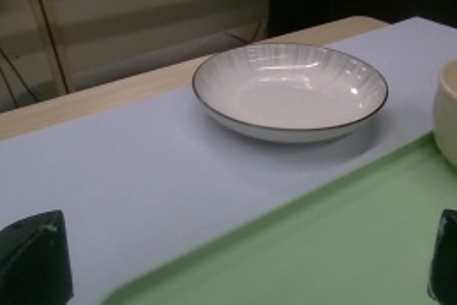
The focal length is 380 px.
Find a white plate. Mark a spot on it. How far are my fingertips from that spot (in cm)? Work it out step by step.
Where the fingertips would meet: at (242, 224), depth ≈ 11.4 cm
White plate: at (290, 87), depth ≈ 40.1 cm
Forward = object depth - fingertip depth = 40.1 - 11.4 = 28.7 cm
Right of the fingertips ≈ 7.4 cm
Down from the fingertips ≈ -12.5 cm
Straight-line distance = sqrt(forward^2 + right^2 + down^2) = sqrt(28.7^2 + 7.4^2 + (-12.5)^2) = 32.2 cm
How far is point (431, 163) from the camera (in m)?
0.31
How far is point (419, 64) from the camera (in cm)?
44.7
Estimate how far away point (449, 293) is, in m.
0.09
